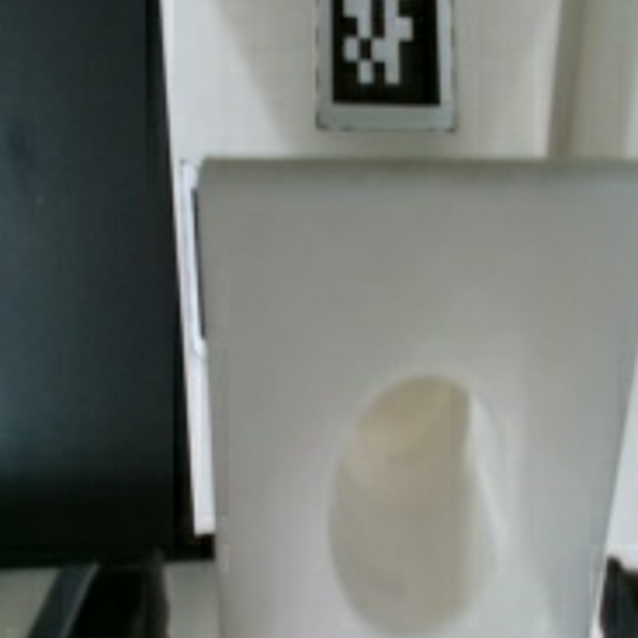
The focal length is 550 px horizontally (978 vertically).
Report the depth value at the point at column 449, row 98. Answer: 105 mm.
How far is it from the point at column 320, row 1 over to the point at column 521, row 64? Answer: 41 mm.
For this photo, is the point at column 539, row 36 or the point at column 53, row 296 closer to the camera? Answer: The point at column 539, row 36.
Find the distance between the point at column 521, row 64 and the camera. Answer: 109 mm.
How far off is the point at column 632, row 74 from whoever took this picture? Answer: 96 mm.
